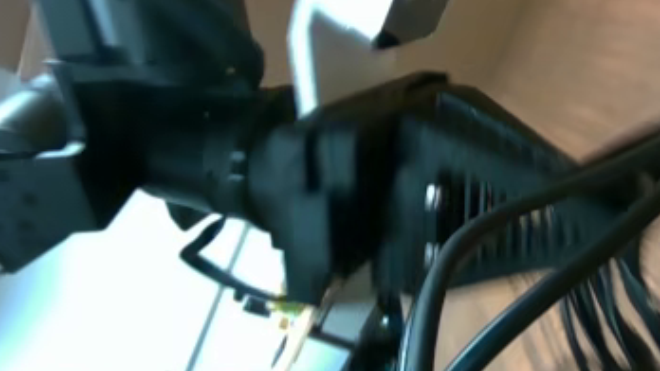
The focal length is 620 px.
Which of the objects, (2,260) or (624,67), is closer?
(2,260)

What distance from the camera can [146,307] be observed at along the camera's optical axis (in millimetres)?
2723

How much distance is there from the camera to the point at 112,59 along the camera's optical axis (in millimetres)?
243

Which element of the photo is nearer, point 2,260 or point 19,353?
point 2,260

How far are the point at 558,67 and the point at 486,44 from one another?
0.245 m

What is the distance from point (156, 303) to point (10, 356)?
2.397 ft

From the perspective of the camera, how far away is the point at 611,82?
47.3 centimetres

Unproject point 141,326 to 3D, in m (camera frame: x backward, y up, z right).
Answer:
(-2.755, -0.616, -0.805)

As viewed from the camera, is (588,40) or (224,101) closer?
(224,101)

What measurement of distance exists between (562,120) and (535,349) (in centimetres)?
22.1

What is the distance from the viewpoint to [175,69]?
9.35 inches

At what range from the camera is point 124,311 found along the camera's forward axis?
2740mm

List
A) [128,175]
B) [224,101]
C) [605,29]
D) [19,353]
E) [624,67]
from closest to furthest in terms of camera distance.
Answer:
[224,101], [128,175], [624,67], [605,29], [19,353]

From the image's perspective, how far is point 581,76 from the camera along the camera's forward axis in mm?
536

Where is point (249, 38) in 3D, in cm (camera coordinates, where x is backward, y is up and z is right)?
(-24.3, 5.6, -3.0)

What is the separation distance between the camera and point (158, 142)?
25.2cm

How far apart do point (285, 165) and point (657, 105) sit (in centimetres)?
31.6

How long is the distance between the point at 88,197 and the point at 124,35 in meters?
0.063

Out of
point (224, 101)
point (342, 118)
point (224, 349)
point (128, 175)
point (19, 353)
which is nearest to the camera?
point (342, 118)

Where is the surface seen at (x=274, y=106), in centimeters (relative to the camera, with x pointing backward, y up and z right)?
(-22.7, 2.8, -1.9)

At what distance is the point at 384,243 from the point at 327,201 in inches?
1.14

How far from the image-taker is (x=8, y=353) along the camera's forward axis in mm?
2864

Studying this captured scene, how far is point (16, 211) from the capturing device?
25.9 centimetres
